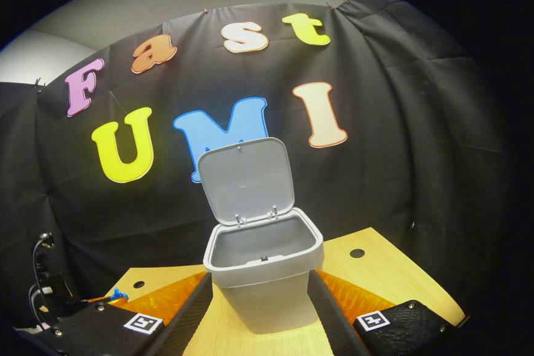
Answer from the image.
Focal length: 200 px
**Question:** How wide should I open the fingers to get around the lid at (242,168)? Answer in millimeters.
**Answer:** 191 mm

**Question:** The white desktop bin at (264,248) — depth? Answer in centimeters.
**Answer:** 46.6 cm

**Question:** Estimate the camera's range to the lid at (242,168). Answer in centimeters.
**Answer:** 40.7 cm

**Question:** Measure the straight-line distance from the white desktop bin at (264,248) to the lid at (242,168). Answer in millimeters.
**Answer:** 225 mm

